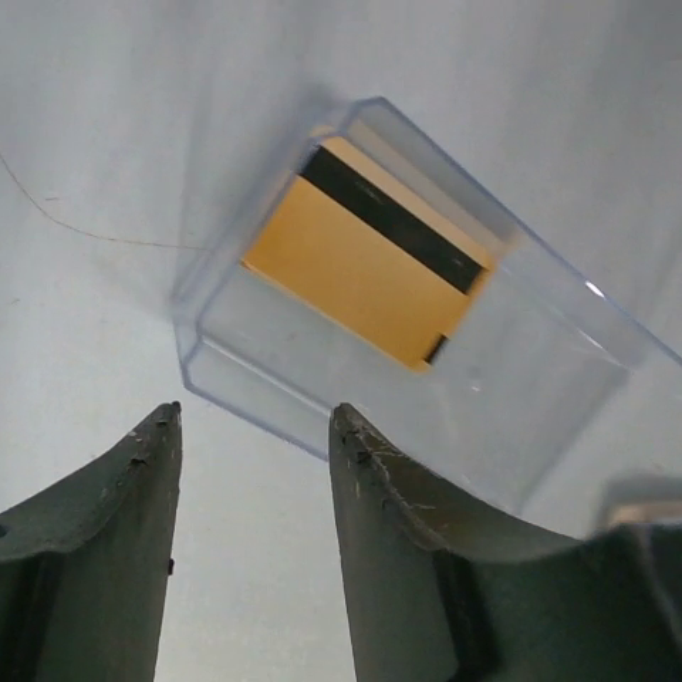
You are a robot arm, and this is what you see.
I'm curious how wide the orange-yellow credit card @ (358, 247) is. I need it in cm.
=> 5.7 centimetres.
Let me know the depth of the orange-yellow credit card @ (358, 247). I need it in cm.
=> 22.8 centimetres.
